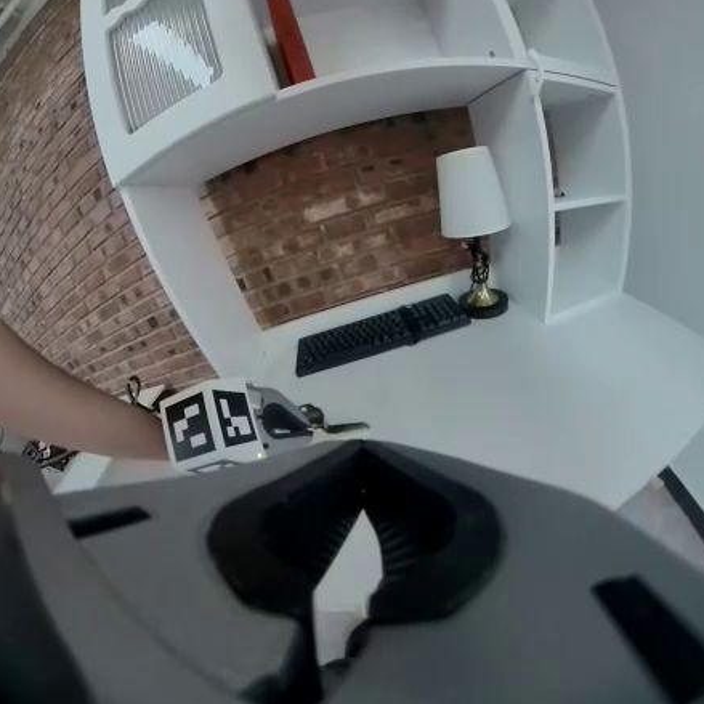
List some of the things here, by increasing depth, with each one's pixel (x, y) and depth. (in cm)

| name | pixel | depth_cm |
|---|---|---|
| table lamp | [473, 206] | 43.4 |
| black keyboard | [404, 326] | 58.1 |

